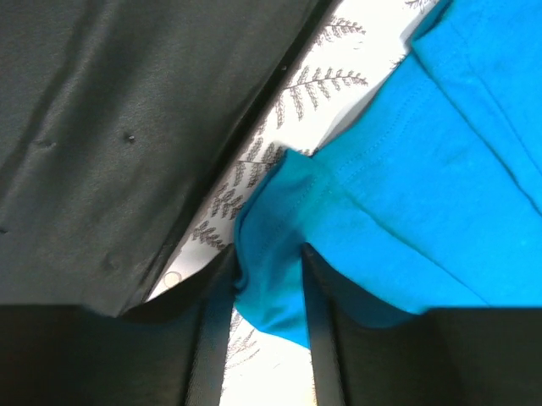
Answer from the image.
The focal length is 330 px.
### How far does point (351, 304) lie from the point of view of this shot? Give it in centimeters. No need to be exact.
Point (351, 304) sits about 8 centimeters away.

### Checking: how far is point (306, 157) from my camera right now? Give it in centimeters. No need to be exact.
Point (306, 157) sits about 14 centimeters away.

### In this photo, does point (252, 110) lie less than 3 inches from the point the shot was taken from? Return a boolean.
False

